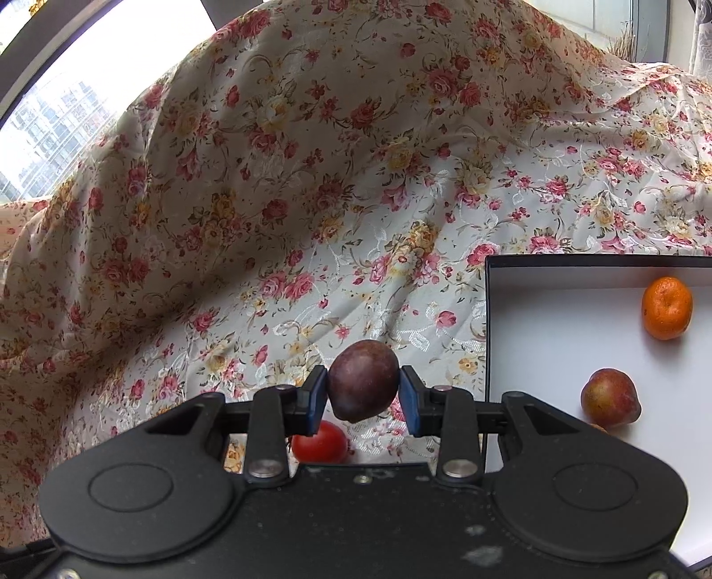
Prompt: Check if point (x=137, y=416) is closer to camera than point (x=569, y=406).
Response: No.

Prompt: Who's closer to the camera, point (x=499, y=67) or point (x=152, y=87)?
Response: Point (x=152, y=87).

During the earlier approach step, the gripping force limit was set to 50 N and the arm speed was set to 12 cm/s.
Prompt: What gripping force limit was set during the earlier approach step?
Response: The gripping force limit was set to 50 N.

Prompt: The red-yellow fruit at (x=611, y=398) vs the dark purple plum at (x=364, y=387): is the first one farther from the camera?
Response: Yes.

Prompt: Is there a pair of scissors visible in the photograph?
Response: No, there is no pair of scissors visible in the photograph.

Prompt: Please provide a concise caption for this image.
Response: Gripper holding a dark purple fruit above floral fabric

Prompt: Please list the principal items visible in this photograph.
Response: Black gripper, fruit, tomato, floral cloth, white tray

